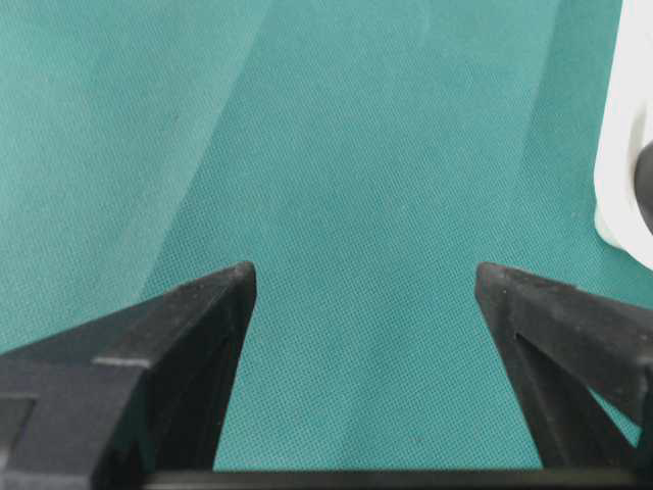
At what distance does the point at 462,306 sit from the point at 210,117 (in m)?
0.122

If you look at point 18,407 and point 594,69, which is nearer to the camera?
point 18,407

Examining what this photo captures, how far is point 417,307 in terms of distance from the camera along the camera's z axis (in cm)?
25.4

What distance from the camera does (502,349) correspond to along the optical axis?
140mm

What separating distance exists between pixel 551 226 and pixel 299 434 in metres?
0.136

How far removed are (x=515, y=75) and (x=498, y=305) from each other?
0.609 feet

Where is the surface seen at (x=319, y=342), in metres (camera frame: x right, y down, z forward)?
(-0.001, 0.032, 0.242)

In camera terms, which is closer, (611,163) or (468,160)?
(611,163)

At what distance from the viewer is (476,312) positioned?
0.258 m

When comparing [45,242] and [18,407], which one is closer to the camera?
[18,407]

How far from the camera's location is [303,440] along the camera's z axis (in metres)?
0.230

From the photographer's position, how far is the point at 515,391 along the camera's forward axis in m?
0.133

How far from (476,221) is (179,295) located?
17.4 cm

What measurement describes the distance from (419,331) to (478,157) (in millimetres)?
80

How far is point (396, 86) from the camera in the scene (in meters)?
0.280

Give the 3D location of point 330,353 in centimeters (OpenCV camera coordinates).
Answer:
(0.3, 3.6, 24.1)

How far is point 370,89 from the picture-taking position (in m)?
0.277

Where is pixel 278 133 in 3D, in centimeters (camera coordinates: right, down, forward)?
(-1.7, -4.8, 26.2)

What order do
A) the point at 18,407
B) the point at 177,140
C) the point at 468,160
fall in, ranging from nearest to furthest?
the point at 18,407
the point at 177,140
the point at 468,160

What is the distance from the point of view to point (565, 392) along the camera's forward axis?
124 mm

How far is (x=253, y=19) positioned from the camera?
0.274m

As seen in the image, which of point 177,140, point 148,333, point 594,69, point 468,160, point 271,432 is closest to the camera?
point 148,333
